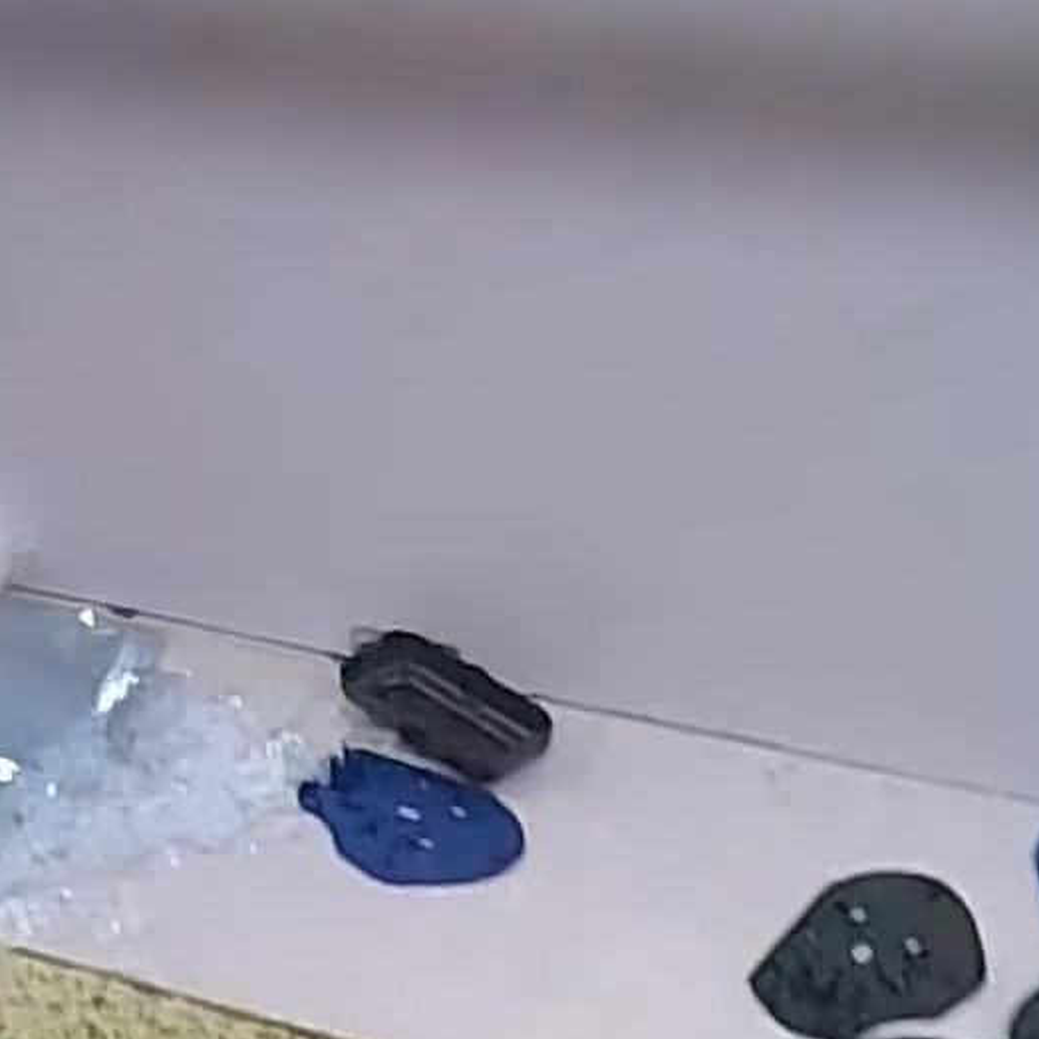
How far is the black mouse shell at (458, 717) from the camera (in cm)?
73.4
